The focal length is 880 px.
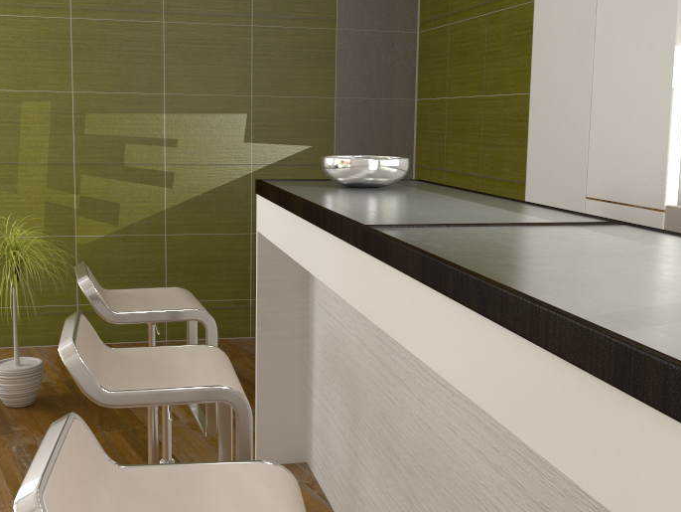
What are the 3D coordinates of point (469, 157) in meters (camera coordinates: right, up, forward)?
(0.70, 0.53, 4.78)

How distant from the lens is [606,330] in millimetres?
998

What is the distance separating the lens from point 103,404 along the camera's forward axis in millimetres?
2005

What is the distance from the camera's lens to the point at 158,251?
5305 millimetres

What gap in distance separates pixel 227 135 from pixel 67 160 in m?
0.95

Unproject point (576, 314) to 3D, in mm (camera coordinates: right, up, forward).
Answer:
(292, -72, 1097)

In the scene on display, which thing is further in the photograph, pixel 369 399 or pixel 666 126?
pixel 666 126

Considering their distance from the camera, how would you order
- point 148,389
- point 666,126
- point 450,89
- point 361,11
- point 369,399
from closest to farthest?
1. point 148,389
2. point 369,399
3. point 666,126
4. point 450,89
5. point 361,11

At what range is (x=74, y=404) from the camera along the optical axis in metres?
4.20

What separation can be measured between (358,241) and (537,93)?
7.64ft

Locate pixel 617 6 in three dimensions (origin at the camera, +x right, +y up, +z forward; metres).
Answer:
(1.06, 0.95, 3.36)

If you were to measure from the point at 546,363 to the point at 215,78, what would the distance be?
440 centimetres

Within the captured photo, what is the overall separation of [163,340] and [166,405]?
11.2 ft

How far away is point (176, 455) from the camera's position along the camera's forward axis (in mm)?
3587

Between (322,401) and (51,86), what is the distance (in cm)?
280

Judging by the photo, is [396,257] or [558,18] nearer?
[396,257]

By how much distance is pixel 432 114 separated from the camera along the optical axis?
5302mm

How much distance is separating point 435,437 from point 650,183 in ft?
5.11

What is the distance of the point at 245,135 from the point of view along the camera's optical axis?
5.33m

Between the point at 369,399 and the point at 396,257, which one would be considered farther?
the point at 369,399

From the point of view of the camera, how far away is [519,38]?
13.6 feet

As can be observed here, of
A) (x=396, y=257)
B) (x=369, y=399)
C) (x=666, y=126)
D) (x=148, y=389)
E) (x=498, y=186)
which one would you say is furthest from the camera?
(x=498, y=186)

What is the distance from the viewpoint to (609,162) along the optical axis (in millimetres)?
3447
